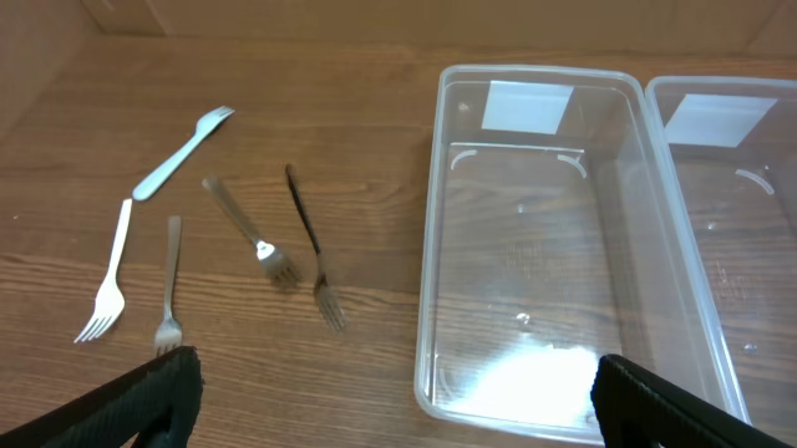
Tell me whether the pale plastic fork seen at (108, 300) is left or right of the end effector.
Left.
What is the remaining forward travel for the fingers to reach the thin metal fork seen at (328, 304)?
Something like 23.2cm.
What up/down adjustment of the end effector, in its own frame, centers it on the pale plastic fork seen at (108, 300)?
The gripper should go 15.8cm down.
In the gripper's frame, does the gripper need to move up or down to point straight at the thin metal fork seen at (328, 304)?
It's down in the gripper's frame.
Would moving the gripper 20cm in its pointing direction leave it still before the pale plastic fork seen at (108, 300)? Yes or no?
yes
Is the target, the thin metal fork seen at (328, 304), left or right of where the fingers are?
Left, judging by the image.
